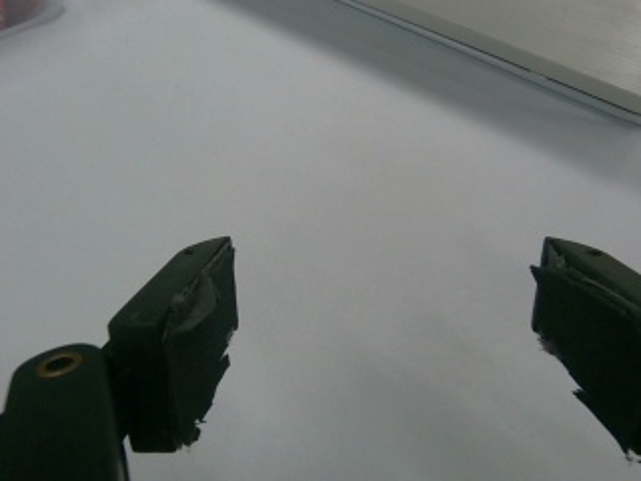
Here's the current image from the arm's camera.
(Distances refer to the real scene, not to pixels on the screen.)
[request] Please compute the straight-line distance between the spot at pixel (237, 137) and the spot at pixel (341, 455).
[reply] Roughly 15.9cm
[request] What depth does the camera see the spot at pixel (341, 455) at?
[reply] Roughly 14.5cm
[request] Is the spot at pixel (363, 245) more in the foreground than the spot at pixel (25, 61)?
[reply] Yes
